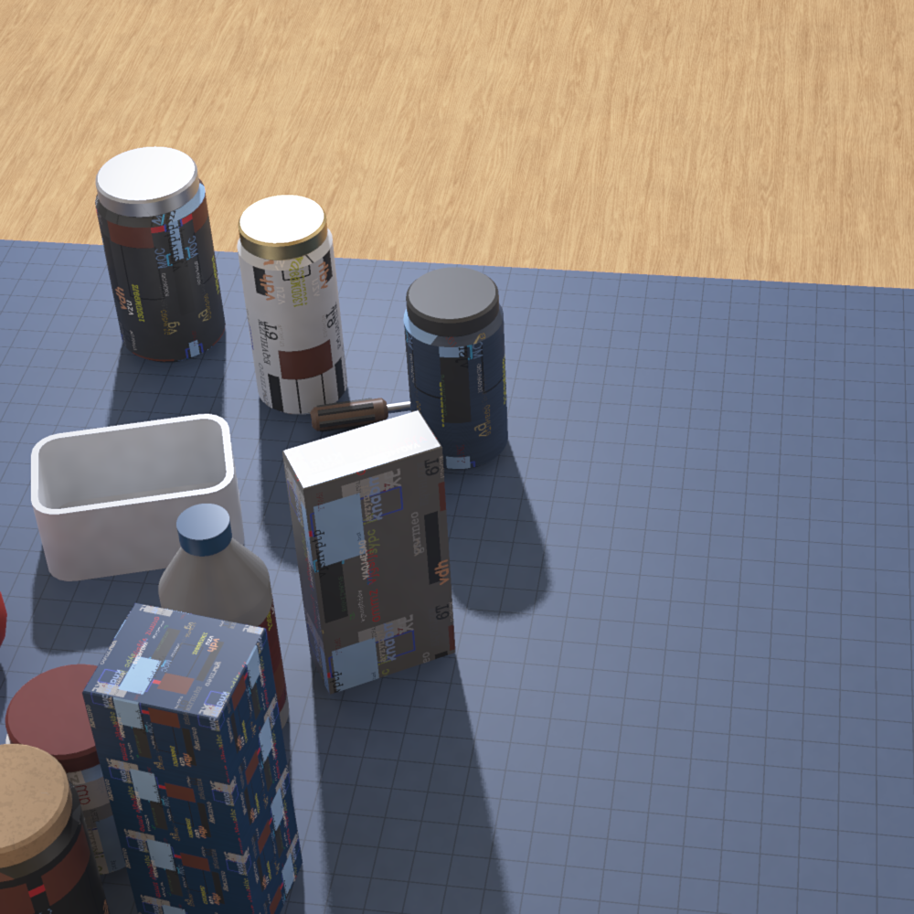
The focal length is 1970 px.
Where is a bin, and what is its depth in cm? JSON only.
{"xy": [126, 476], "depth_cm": 136.0}
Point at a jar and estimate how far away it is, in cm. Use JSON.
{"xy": [292, 303], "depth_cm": 135.8}
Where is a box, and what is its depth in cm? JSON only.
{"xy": [372, 549], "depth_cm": 116.1}
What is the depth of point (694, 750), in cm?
117.6
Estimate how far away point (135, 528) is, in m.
1.289
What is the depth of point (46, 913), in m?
1.022
